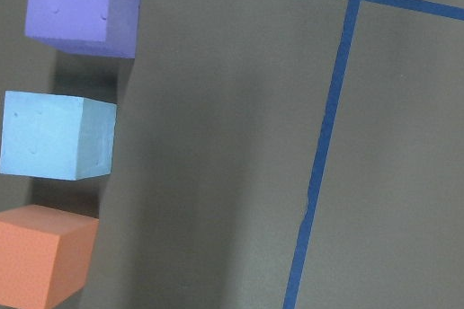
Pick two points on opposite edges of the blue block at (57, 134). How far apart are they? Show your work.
Physical span ≈ 6.2 cm
Opposite edges: (54, 179), (61, 95)
Apparent span = √((61 - 54)² + (179 - 95)²) = 84 px
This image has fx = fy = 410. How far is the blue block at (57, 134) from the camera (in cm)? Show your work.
Depth = focal length × physical span / apparent span = 410 × 6.2 / 84 = 30.3 cm
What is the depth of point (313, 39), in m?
0.36
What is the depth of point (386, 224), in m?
0.36
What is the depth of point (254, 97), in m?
0.36
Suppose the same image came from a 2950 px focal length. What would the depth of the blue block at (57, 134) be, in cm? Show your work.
Depth = focal length × physical span / apparent span = 2950 × 6.2 / 84 = 217.7 cm
